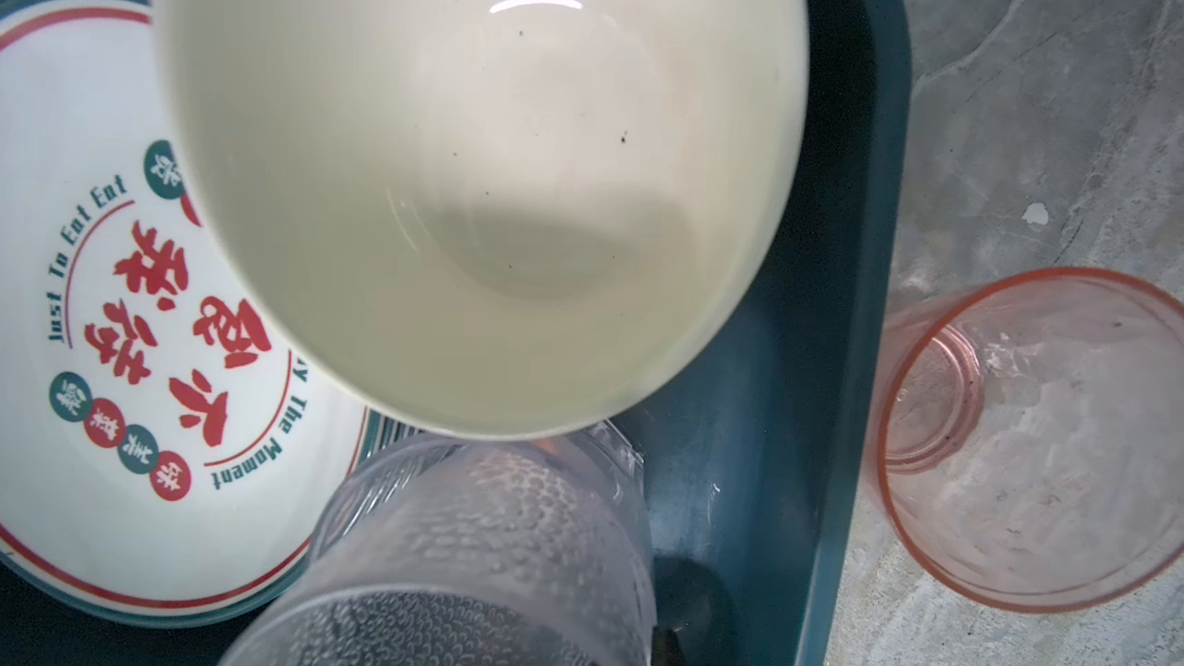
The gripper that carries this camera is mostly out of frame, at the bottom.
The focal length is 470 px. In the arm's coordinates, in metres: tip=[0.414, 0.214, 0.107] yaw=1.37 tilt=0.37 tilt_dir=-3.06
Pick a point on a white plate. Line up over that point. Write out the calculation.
White plate: at (161, 448)
Where the gripper would land: (655, 492)
Error right in the image ≈ -0.190 m
Error up in the image ≈ 0.020 m
Image right, in the arm's axes = (cos(yaw), sin(yaw)) = (cos(1.37), sin(1.37)) = (0.199, 0.980)
Image up, in the arm's axes = (-sin(yaw), cos(yaw)) = (-0.980, 0.199)
Move = error right * image right + error up * image up = -0.190 * (0.199, 0.980) + 0.020 * (-0.980, 0.199) = (-0.057, -0.182) m
Target = tip + move = (0.414, 0.214) + (-0.057, -0.182) = (0.357, 0.032) m
Distance to move = sqrt((-0.057)^2 + (-0.182)^2) = 0.191 m
Lined up already (within 0.02 m)? 0.191 >= 0.02, so no
